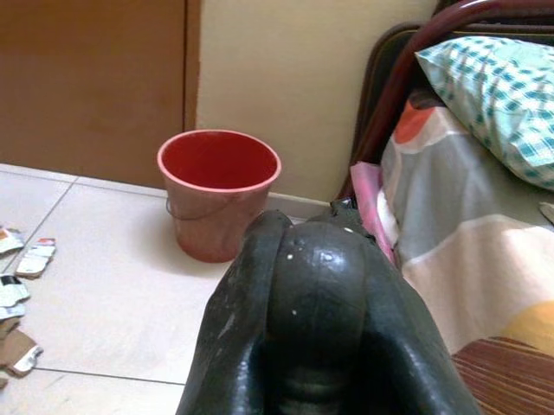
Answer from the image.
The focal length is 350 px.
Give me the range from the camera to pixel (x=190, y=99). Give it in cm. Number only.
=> 93.6
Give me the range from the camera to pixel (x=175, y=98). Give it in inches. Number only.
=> 36.8
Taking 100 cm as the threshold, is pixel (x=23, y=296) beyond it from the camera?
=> no
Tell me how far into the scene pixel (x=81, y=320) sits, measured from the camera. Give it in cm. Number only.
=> 78.4
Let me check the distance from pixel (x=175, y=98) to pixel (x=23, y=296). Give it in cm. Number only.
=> 59.1
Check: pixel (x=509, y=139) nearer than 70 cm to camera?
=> yes
